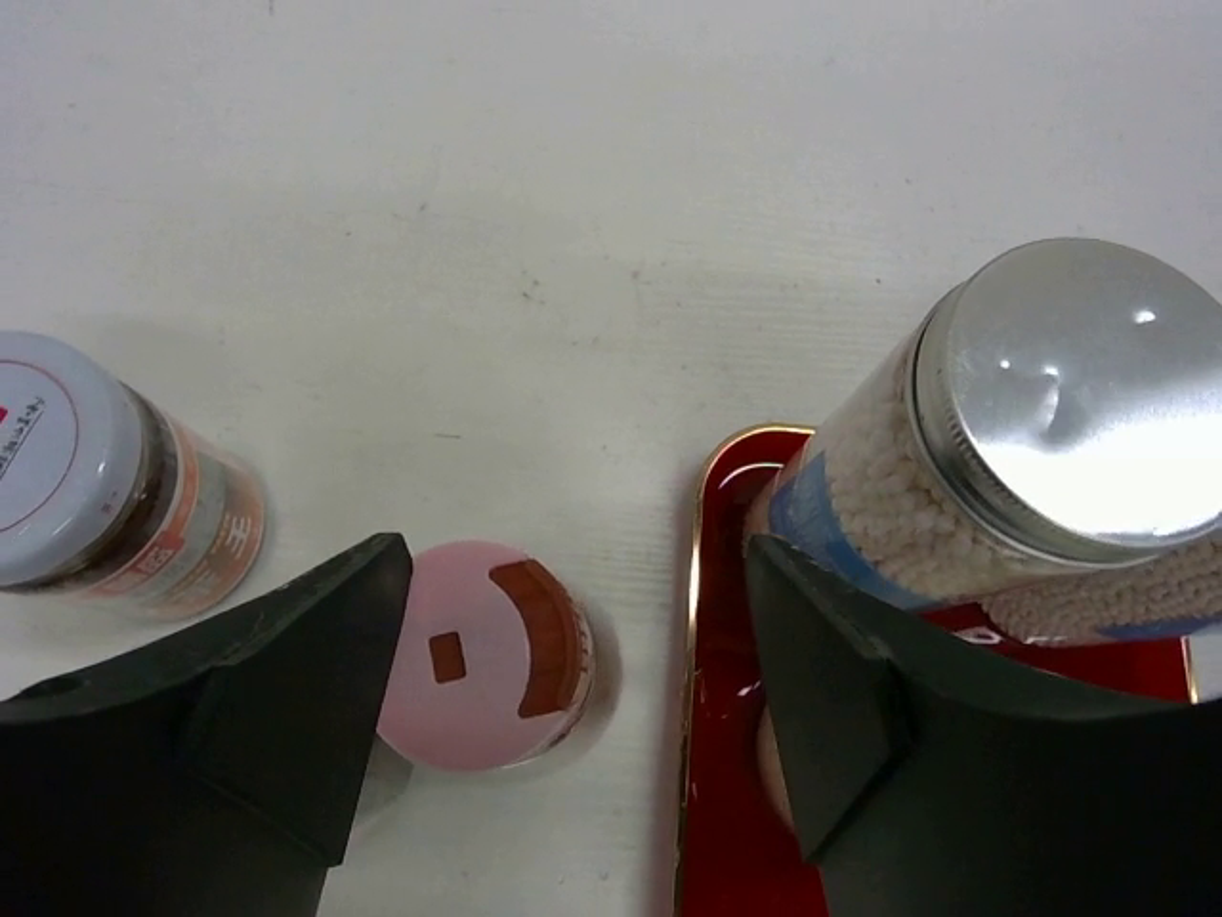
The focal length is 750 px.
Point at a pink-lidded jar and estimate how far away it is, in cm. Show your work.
Location: (478, 652)
Edges: (470, 770), (519, 551)
Size in the image = sqrt((519 - 470)**2 + (770 - 551)**2) = 224 px
Physical size ~ 4.4 cm
Distance from the camera = focal length * physical size / size in the image = 750 * 4.4 / 224 = 14.7 cm
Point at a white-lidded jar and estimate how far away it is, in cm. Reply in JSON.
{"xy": [96, 488], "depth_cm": 17.1}
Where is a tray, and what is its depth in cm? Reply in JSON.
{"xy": [716, 765], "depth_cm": 24.1}
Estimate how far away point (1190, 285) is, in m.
0.130
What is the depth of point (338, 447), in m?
0.272
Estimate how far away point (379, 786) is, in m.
0.240
